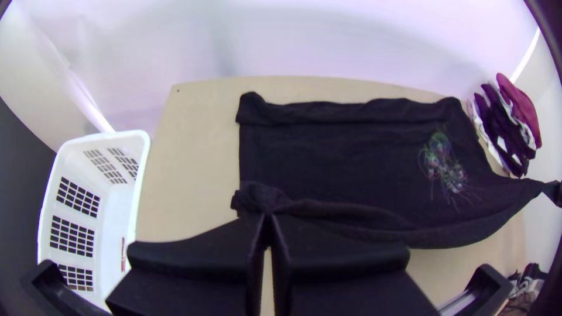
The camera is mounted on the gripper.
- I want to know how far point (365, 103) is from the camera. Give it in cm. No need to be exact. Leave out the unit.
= 40
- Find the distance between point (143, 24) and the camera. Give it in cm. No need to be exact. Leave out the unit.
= 33
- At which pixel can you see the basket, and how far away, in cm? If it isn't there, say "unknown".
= (111, 216), 54 cm
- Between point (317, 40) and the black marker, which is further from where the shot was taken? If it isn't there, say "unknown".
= unknown
